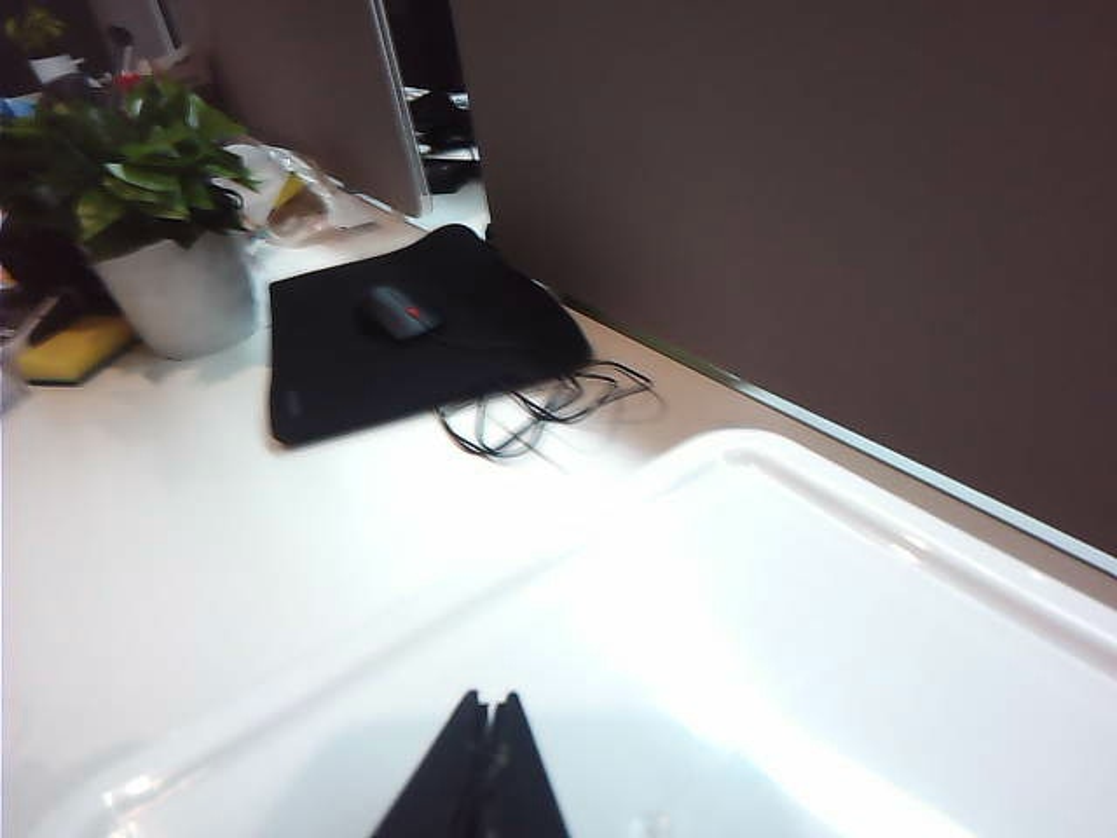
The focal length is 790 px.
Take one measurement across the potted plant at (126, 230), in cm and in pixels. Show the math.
Actual size ≈ 22.0 cm
Edge pixels: (125, 93), (128, 318)
Size in pixels = √((128 − 125)² + (318 − 93)²) = 225 px
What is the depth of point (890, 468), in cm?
55.5
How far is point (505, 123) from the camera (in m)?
0.78
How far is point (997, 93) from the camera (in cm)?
38.6
